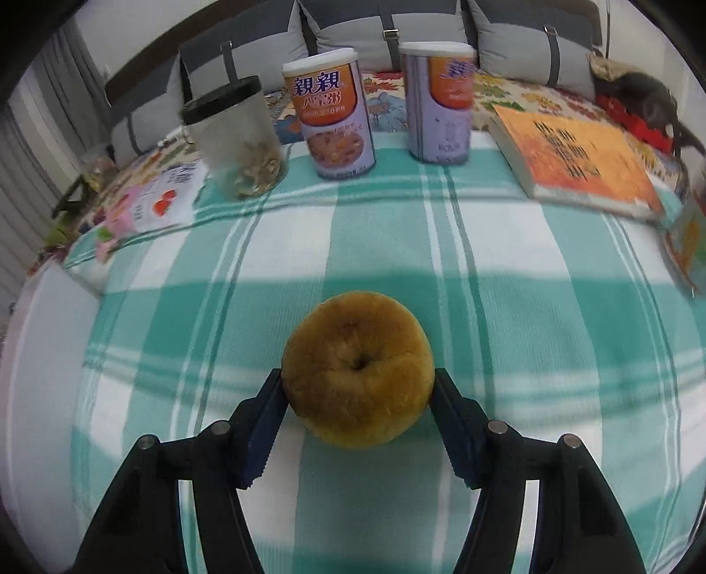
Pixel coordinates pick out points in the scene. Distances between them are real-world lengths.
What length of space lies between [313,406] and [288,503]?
0.075m

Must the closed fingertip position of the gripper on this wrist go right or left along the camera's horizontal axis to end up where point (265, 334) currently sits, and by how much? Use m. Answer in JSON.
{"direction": "left", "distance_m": 0.060}

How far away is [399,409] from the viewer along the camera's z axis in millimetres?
91

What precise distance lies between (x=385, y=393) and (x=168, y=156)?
103.0 centimetres

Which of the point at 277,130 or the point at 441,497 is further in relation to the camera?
the point at 277,130

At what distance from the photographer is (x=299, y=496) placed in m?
0.115

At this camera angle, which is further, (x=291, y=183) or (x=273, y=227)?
(x=291, y=183)

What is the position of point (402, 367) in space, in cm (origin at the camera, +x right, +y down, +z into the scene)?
(1.6, 2.3, 9.5)

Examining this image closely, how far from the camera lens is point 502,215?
0.181 metres

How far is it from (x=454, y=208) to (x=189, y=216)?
0.903 feet

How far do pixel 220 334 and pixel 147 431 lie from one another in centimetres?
10.2

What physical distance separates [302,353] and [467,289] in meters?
0.108

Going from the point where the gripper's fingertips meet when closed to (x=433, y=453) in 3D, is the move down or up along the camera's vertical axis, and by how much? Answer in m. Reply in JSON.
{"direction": "down", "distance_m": 0.038}

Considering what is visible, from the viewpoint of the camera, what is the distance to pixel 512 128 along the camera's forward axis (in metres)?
0.199

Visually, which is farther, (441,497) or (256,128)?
(256,128)

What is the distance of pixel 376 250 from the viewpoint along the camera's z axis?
184 mm

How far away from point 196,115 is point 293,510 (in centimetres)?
30.0

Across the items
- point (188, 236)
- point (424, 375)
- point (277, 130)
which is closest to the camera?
point (424, 375)

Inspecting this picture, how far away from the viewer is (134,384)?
0.165 m

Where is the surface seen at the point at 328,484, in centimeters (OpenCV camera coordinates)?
(-1.5, 9.3, 11.7)

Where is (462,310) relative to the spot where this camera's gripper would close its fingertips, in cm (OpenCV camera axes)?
(6.0, -3.2, 2.2)

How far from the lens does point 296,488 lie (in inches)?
4.62

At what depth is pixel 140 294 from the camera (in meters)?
0.217

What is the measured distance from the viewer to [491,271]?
0.160 meters

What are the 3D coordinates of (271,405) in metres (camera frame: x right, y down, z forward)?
(-0.031, 0.037, 0.091)

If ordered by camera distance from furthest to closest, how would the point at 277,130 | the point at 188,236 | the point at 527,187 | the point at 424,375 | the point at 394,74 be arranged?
1. the point at 394,74
2. the point at 277,130
3. the point at 188,236
4. the point at 527,187
5. the point at 424,375

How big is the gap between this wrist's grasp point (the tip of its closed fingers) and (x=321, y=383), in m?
0.039
